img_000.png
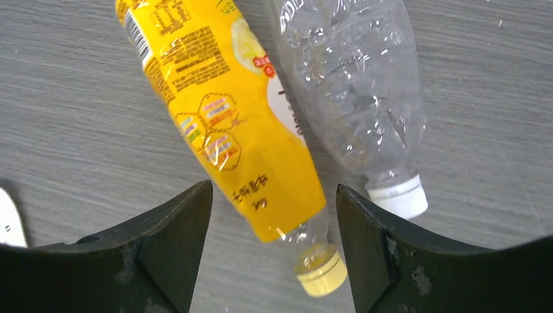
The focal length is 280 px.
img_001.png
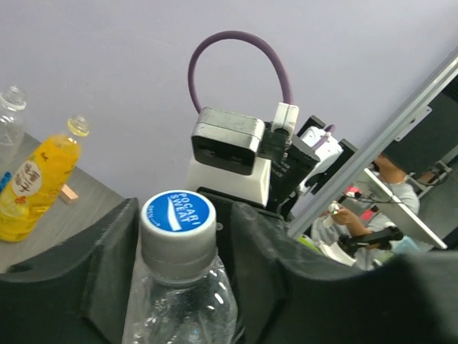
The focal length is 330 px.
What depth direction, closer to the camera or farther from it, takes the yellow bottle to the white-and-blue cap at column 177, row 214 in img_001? Closer
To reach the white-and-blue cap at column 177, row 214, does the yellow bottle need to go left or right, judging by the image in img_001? Right
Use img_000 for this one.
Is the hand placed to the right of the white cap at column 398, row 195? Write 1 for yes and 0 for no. 0
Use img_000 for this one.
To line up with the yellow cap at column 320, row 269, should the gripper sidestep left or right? Right
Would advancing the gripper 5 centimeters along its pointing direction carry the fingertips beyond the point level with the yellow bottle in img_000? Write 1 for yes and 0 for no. 1
